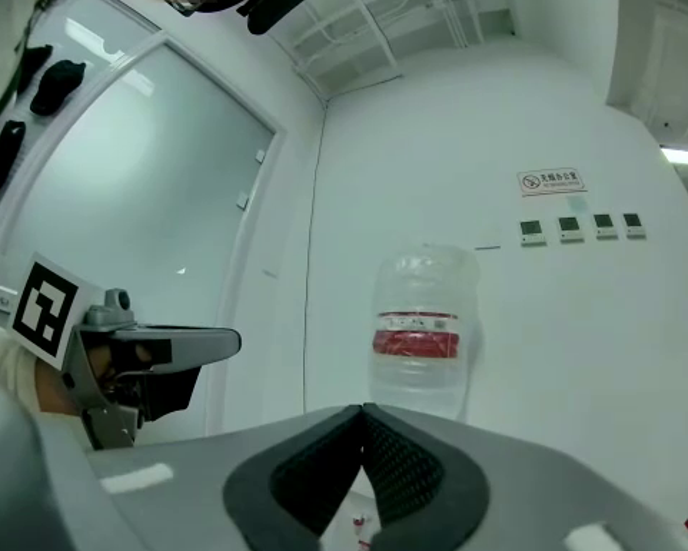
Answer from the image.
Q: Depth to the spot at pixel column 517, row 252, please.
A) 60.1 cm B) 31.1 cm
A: A
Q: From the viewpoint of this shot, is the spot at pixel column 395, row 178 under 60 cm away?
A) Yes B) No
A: B
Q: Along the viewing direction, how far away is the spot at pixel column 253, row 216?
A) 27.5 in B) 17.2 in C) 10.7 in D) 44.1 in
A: D
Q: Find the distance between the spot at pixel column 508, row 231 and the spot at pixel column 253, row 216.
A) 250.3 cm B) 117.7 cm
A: B
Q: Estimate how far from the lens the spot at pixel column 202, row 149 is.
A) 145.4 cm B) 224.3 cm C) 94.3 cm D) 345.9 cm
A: C
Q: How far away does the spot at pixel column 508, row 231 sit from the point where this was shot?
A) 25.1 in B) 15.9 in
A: A
